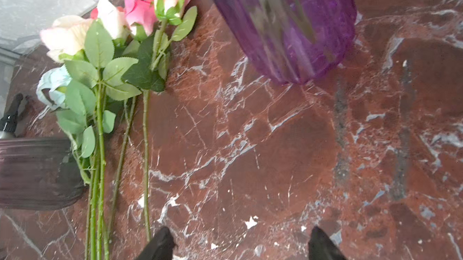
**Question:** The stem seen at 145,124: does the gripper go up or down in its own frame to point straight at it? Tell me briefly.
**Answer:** You'd move down.

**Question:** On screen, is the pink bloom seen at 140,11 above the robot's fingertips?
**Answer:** Yep.

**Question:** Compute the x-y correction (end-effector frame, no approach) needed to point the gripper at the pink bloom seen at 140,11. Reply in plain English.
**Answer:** Needs 5.4 in left and 1.8 in up to point at the pink bloom seen at 140,11.

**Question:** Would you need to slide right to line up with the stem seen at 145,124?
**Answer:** Nope

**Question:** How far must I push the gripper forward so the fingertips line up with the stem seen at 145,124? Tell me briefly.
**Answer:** Looks like 9.1 in.

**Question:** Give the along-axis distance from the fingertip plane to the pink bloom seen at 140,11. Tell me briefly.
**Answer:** Something like 11.9 in.

